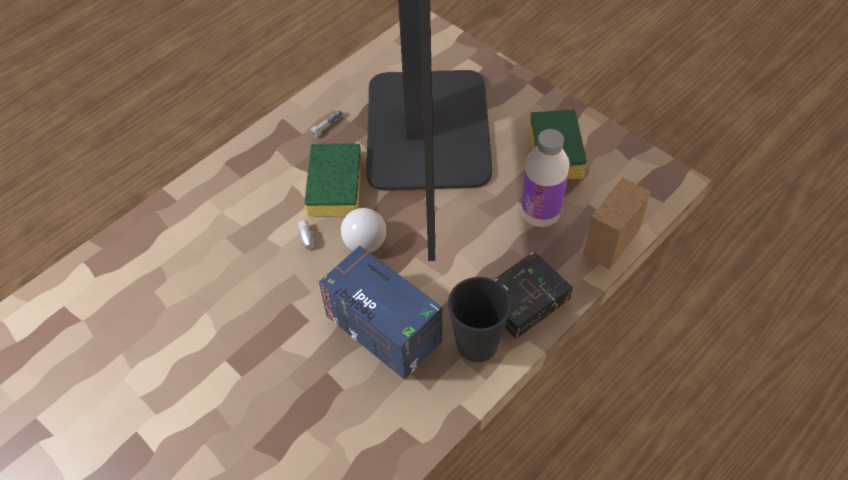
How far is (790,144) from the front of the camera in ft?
6.47

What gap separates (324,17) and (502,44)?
0.48 m

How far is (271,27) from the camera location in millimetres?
2252

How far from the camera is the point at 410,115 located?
3.758 ft

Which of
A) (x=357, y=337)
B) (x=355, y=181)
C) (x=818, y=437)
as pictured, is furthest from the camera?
(x=818, y=437)

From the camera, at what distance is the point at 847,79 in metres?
2.09

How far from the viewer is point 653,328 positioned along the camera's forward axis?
5.574ft

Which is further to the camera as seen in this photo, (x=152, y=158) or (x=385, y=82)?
(x=152, y=158)

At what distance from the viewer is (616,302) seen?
173.6 cm

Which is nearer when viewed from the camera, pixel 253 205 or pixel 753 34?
pixel 253 205

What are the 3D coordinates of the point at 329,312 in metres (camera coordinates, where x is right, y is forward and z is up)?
(-0.112, 1.014, -0.086)

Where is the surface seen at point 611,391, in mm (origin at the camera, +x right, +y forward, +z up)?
(356, 1622, -287)

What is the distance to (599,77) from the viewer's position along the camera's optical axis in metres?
2.11

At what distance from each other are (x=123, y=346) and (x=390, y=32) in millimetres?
627

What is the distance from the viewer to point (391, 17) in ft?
7.43

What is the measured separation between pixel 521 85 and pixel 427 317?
46.6 cm

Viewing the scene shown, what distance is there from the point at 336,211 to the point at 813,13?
168.7 cm
